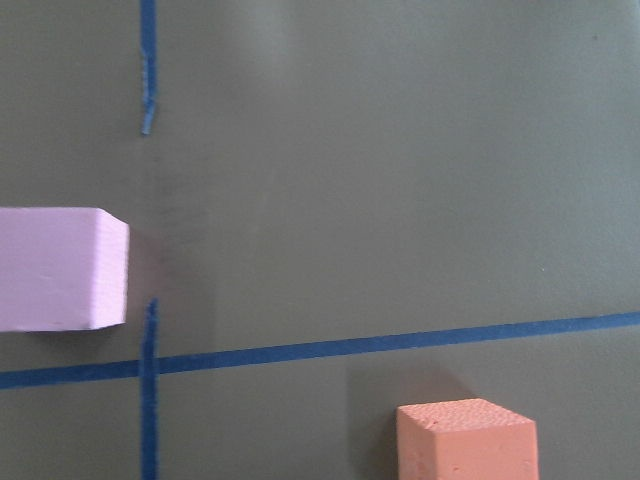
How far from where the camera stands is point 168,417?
0.961 ft

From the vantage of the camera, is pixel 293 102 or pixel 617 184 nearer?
pixel 293 102

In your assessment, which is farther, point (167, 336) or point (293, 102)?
point (293, 102)

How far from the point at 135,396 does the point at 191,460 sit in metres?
0.054

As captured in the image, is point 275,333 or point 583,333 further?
point 583,333

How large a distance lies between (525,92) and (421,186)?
118 millimetres

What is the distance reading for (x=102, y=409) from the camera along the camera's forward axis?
0.941ft

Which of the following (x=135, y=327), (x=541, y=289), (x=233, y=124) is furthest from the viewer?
(x=541, y=289)

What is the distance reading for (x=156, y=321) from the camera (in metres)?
0.298

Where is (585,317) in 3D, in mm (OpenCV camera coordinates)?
(201, 57, 352)

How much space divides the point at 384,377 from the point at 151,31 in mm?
288

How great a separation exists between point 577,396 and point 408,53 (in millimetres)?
285

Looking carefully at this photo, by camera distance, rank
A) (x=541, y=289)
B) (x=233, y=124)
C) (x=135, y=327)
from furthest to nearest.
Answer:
(x=541, y=289) > (x=233, y=124) > (x=135, y=327)

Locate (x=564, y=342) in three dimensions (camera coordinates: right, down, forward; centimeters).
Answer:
(18.3, 7.5, 34.6)

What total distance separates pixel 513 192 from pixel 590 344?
0.129m

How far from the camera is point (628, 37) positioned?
388 millimetres

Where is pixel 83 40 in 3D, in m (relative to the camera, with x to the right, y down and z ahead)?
(-0.159, -0.136, 0.312)

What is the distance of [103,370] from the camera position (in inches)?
11.39

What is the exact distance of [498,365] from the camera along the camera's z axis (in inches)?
13.20

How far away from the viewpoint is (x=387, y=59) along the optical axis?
34.6cm

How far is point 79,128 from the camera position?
304mm

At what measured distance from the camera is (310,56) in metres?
0.337

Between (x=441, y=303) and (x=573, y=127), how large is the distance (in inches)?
7.11
